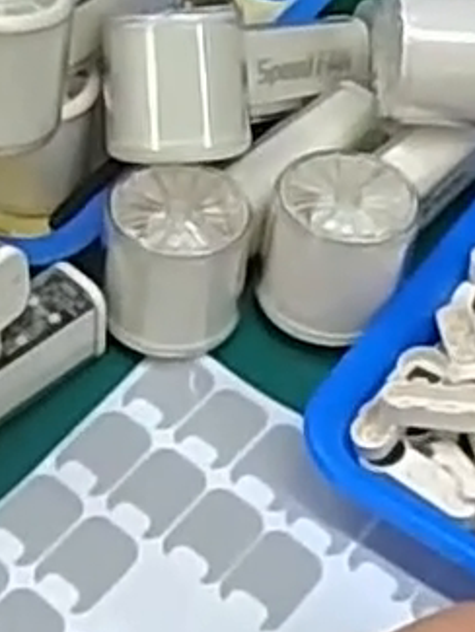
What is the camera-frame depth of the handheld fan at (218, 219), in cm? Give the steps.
Edge pixels: (345, 84), (147, 357)
Real size across the view: about 14.2 cm
Size in the image = sqrt((345 - 147)^2 + (357 - 84)^2) = 337 px
Focal length: about 1200 px
Distance from the camera = focal length * real size / size in the image = 1200 * 14.2 / 337 = 50.6 cm
